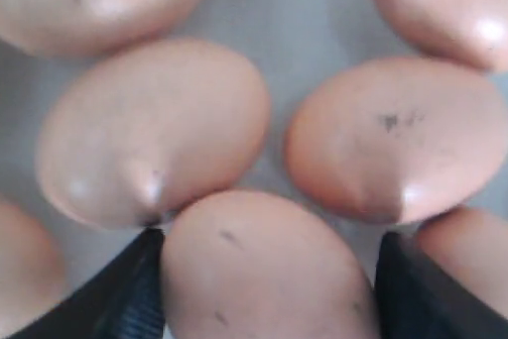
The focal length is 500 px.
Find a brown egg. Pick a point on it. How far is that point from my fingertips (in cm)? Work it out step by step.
Where the fingertips would meet: pixel (274, 265), depth ≈ 12.0 cm
Brown egg: pixel (270, 303), depth ≈ 8.7 cm
Forward = object depth - fingertip depth = 8.7 - 12.0 = -3.3 cm
Right of the fingertips ≈ 0.0 cm
Down from the fingertips ≈ -0.2 cm
Distance = √(forward² + right² + down²) = √((-3.3)² + 0.0² + (-0.2)²) = 3.3 cm
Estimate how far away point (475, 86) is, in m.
0.120
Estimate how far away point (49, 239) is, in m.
0.125
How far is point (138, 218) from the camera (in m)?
0.110
